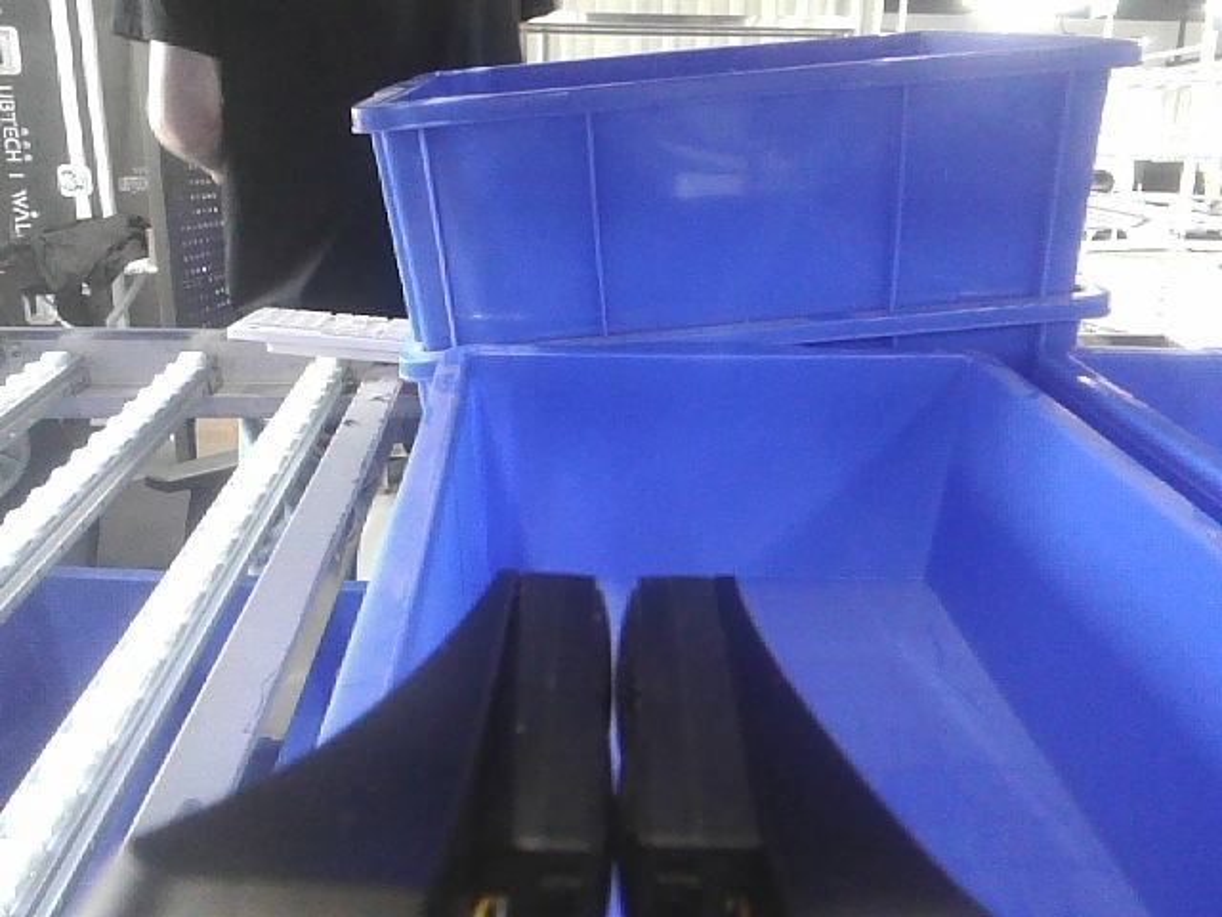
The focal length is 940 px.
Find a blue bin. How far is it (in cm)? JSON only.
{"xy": [898, 172], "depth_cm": 57.5}
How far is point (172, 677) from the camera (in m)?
0.570
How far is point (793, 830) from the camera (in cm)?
7.2
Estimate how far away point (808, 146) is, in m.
0.565
